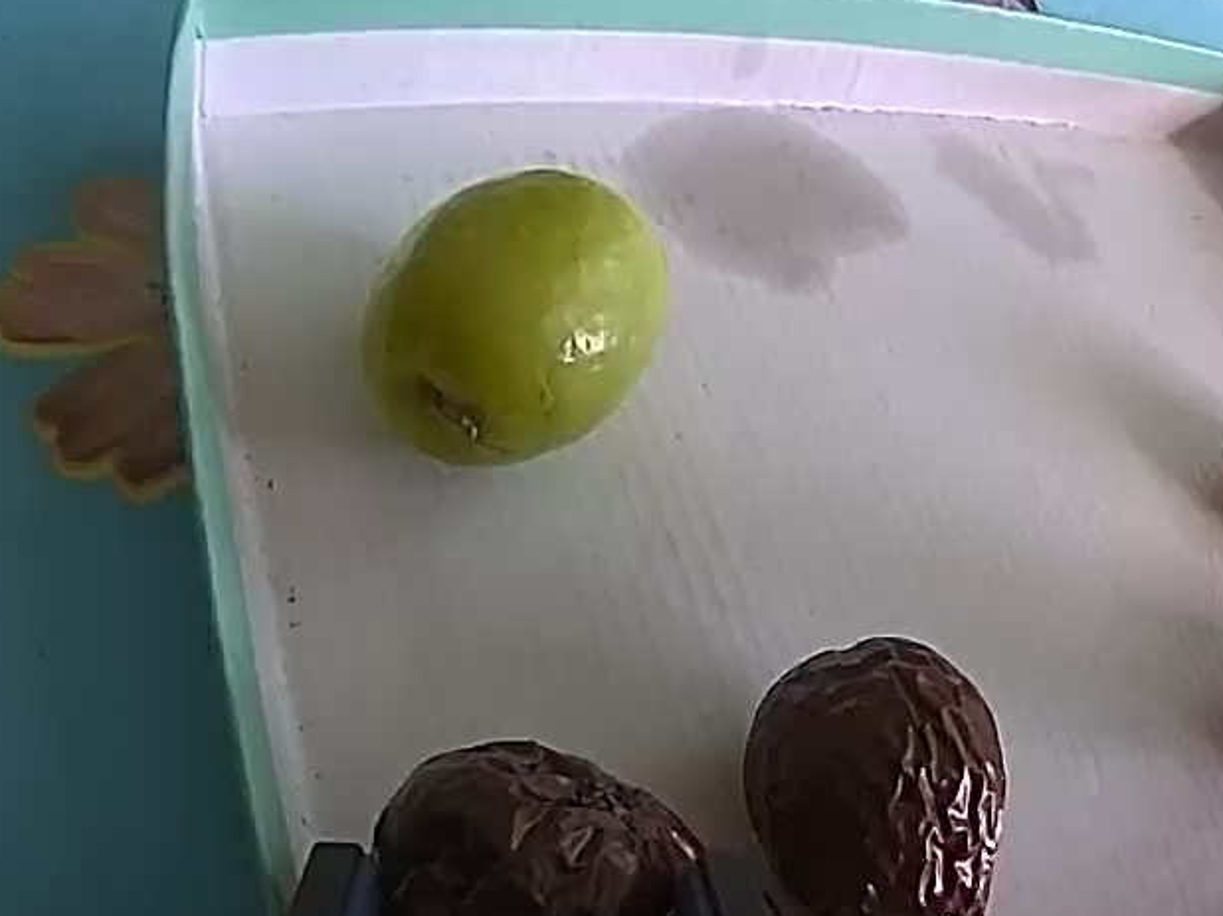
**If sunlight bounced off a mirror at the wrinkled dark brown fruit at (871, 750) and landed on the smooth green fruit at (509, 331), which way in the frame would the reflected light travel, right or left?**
left

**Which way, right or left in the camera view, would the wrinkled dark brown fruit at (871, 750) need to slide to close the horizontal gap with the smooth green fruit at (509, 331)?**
left

